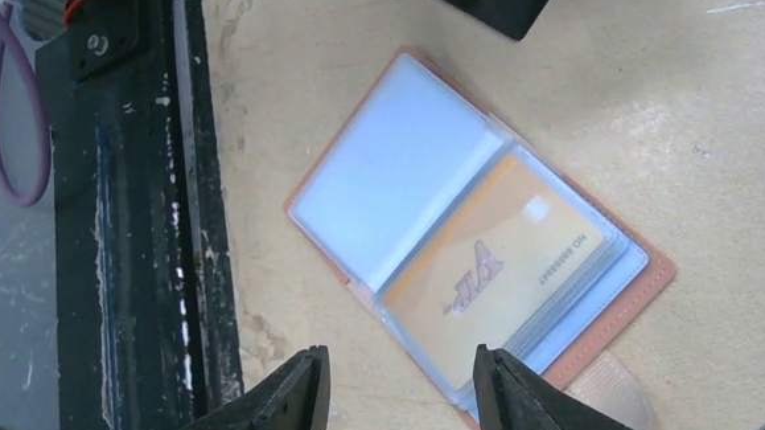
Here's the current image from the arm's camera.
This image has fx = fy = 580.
Operator: Actual length of the card holder @ (x=472, y=246), please. (in mm)
Robot: 149mm.
Operator: How wide does the card holder @ (x=472, y=246) measure (mm)?
Robot: 97mm.
Operator: how long is the tan-gold card @ (x=510, y=244)
(in mm)
Robot: 86mm.
